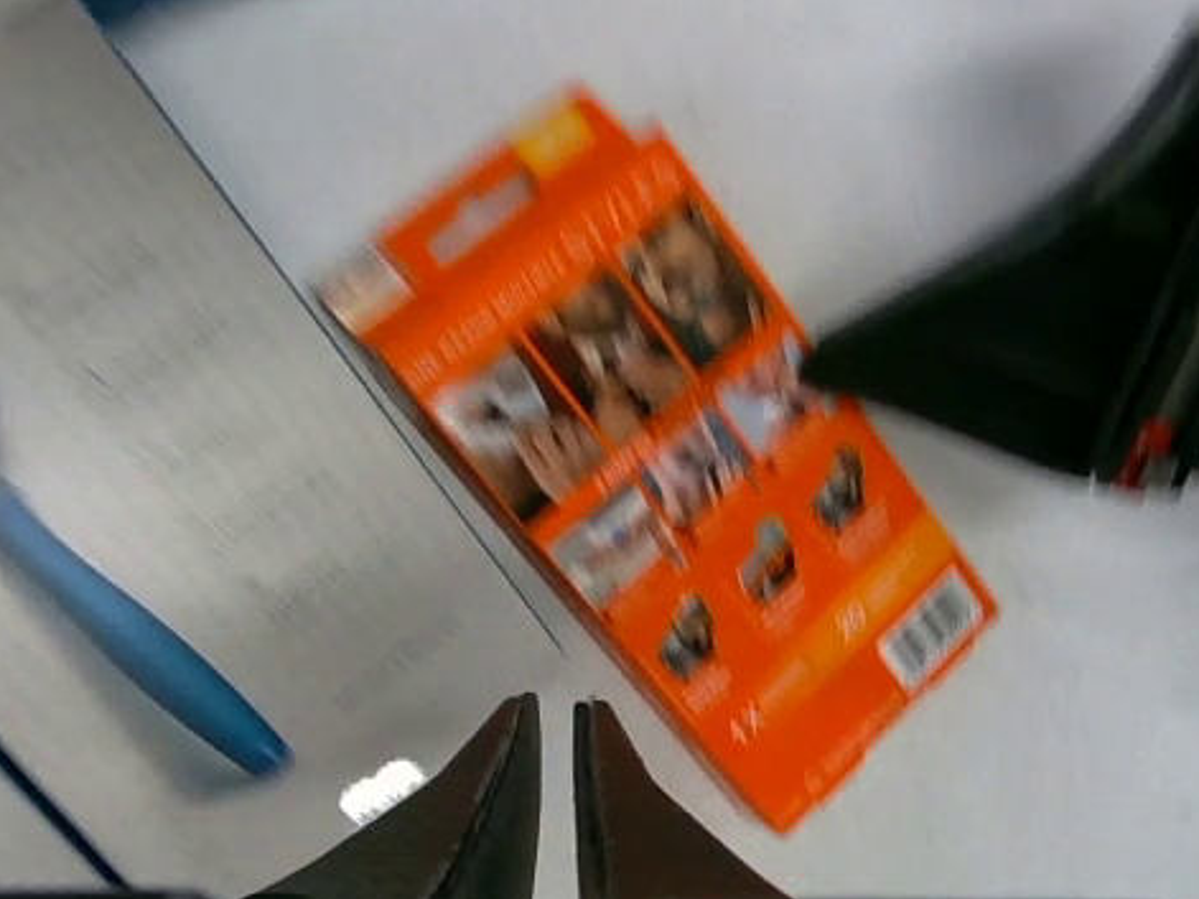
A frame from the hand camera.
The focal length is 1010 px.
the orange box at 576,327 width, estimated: 90 mm
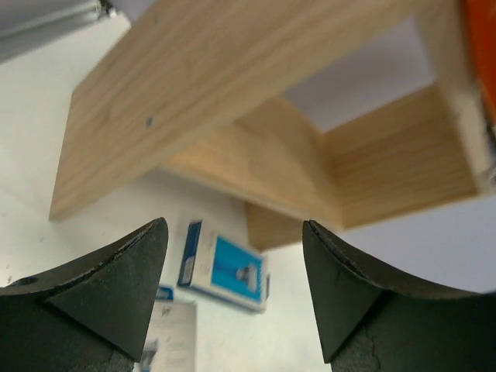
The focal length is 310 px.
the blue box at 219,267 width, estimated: 106 mm
